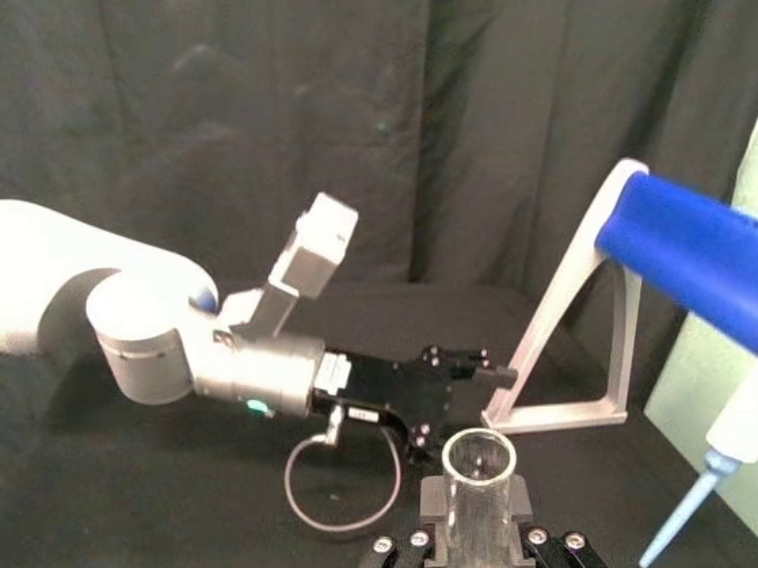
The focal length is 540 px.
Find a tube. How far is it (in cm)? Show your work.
Position in the image: (477, 456)
Edge pixels: (446, 515), (510, 515)
Span in pixels = 510 - 446 = 64 px
Physical span ≈ 1.6 cm
Depth = focal length × physical span / span in pixels = 540 × 1.6 / 64 = 13.5 cm
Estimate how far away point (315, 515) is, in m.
0.421
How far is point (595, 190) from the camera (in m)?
0.825
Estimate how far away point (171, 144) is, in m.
0.697
